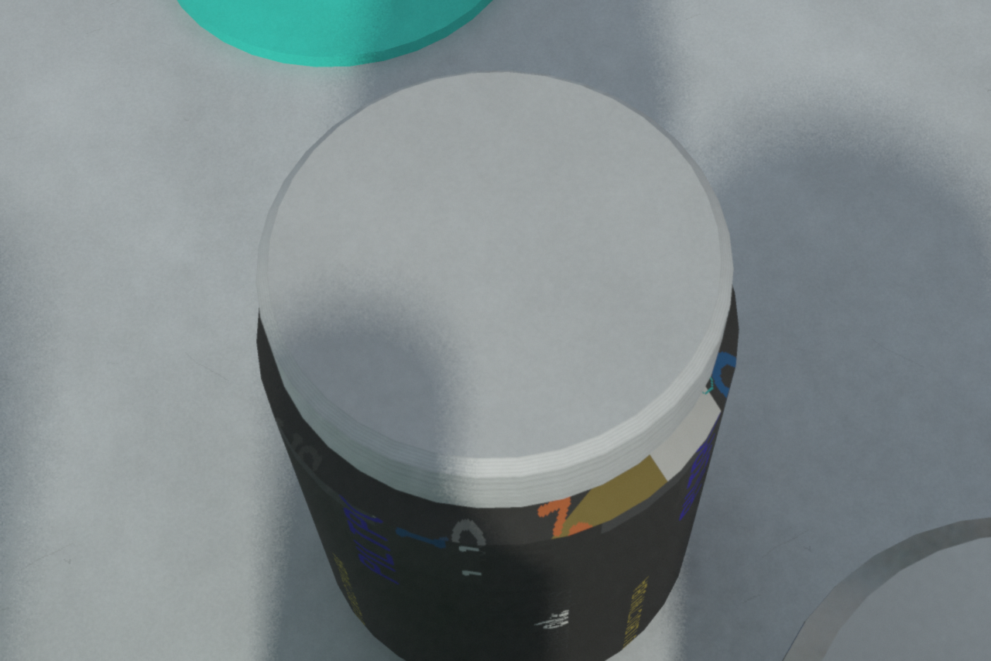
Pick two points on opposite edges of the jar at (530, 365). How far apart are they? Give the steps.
Actual size ≈ 7.4 cm
Edge pixels: (259, 365), (735, 365)
Apparent size = 735 − 259 = 476 px
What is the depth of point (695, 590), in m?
0.292
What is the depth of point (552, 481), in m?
0.196
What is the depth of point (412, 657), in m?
0.275
